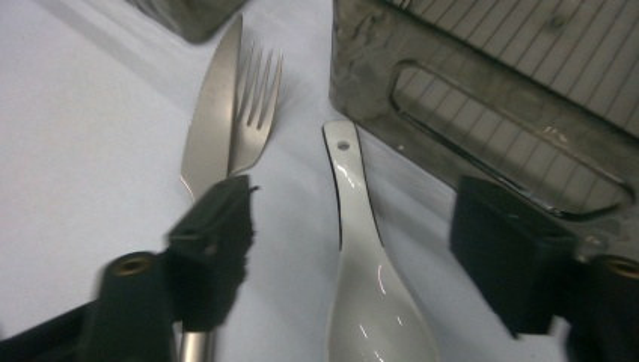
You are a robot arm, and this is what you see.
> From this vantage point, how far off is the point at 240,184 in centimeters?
The camera sees the point at 240,184 at a depth of 9.3 cm.
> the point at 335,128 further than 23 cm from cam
No
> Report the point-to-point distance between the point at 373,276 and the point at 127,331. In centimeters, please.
The direct distance between the point at 373,276 and the point at 127,331 works out to 10.3 cm.
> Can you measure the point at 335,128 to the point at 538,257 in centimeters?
Going straight from the point at 335,128 to the point at 538,257 covers 11.4 cm.
